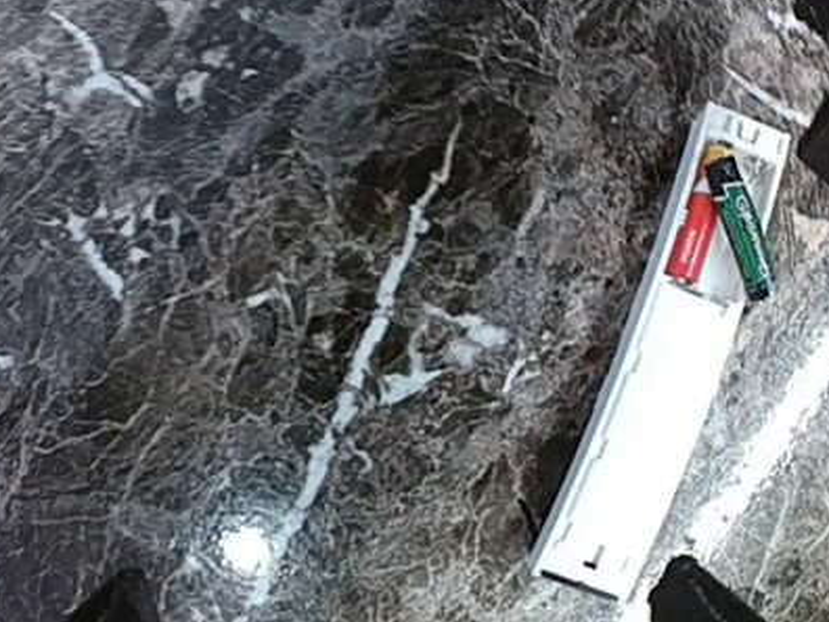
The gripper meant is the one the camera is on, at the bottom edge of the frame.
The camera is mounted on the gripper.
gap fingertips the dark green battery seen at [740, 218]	14.6 cm
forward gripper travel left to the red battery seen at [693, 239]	11.7 cm
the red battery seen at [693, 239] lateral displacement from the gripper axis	8.5 cm to the right
